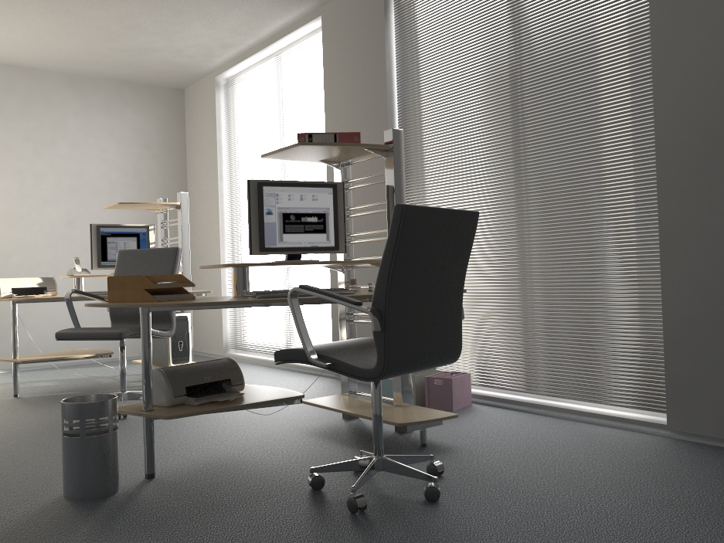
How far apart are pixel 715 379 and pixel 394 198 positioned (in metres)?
1.72

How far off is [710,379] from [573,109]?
5.13ft

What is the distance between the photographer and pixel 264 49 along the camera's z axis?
6.31 meters

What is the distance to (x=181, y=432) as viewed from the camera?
372 cm

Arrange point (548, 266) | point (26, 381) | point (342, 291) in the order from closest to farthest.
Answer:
point (342, 291), point (548, 266), point (26, 381)

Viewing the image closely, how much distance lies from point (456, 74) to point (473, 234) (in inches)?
84.7

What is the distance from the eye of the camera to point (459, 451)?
10.2ft

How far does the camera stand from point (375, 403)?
2.61 metres

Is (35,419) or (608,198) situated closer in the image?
(608,198)

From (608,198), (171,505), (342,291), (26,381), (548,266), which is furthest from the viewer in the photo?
(26,381)

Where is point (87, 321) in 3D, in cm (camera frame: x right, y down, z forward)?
(-282, 52, 707)

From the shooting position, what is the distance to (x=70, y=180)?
7.00 meters

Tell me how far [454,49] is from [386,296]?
8.78 feet

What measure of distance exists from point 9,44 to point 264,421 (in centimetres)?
447

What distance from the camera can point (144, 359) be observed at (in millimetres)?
2856

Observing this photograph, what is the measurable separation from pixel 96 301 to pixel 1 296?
1979 millimetres

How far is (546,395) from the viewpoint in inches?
154

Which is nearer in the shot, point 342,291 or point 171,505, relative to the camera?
point 171,505

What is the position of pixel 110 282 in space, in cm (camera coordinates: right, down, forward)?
(-111, 5, 303)

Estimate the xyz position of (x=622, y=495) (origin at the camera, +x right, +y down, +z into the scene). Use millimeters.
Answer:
(926, 796, 2444)

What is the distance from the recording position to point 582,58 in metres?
3.66

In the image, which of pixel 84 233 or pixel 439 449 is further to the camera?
pixel 84 233

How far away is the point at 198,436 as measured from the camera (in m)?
3.61
